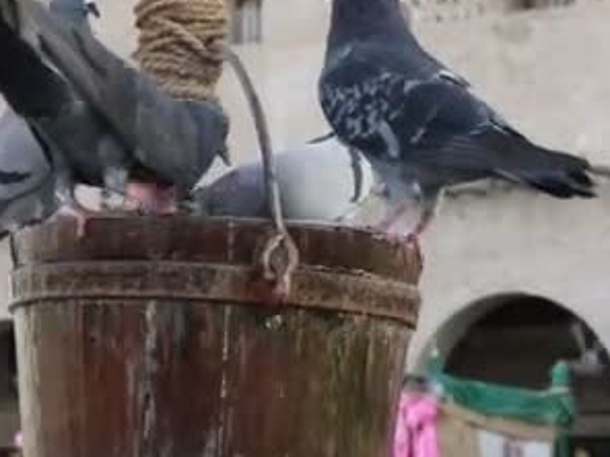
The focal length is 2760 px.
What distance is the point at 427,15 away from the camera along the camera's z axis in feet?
82.5

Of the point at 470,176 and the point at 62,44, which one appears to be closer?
the point at 62,44

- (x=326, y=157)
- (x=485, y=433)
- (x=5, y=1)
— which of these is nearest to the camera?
(x=5, y=1)

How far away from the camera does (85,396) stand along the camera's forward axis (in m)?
6.30

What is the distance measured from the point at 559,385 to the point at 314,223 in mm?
16820

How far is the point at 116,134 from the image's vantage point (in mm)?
6670

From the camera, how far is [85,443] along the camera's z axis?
248 inches

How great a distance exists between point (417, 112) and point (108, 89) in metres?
1.35

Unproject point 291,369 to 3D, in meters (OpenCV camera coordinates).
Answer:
(-0.03, 0.32, 6.28)

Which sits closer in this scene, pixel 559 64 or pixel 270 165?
pixel 270 165

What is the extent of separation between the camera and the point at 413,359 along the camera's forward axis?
24862mm

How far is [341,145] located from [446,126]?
32 cm

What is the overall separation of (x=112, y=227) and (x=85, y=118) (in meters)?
0.38

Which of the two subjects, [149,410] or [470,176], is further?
[470,176]

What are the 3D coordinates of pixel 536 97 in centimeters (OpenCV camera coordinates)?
(205, -116, 2459)

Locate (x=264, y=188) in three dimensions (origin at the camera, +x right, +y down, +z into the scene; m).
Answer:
(-0.10, -0.10, 6.70)

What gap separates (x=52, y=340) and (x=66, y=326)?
2.3 inches

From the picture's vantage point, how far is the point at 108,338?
628cm

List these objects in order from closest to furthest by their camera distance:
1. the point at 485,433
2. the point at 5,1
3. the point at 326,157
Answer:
the point at 5,1
the point at 326,157
the point at 485,433

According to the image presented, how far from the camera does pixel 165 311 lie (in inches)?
247

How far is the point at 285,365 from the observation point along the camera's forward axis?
6.27 metres

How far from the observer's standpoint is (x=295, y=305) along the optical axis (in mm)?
6306

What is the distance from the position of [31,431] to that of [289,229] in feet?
2.55
